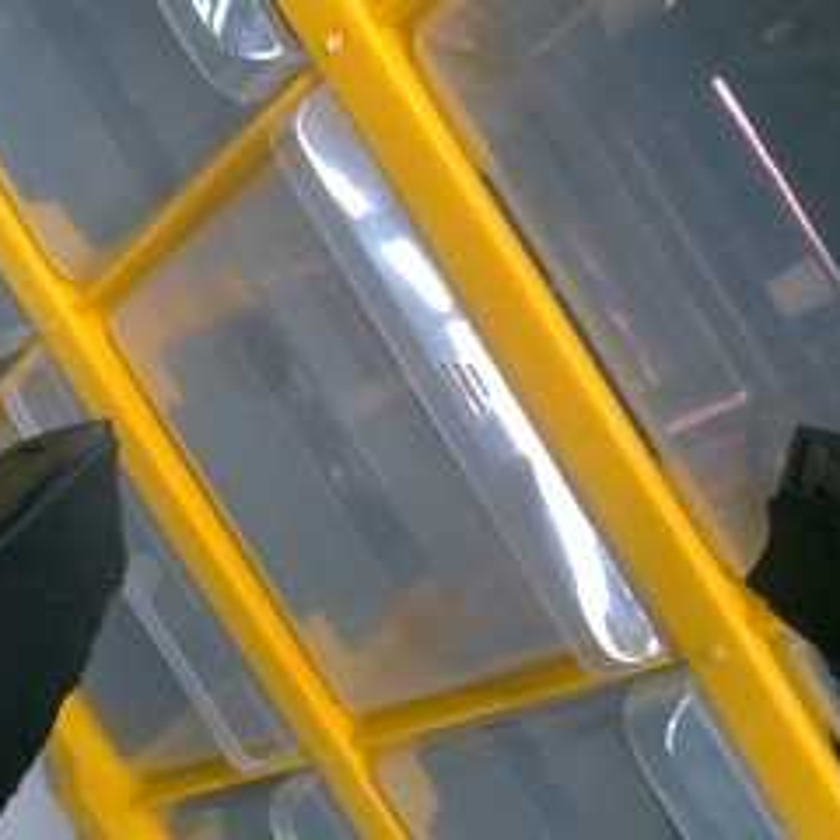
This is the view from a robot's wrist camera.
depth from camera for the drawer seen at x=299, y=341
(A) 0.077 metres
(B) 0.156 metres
B
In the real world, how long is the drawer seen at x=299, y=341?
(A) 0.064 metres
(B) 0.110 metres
B
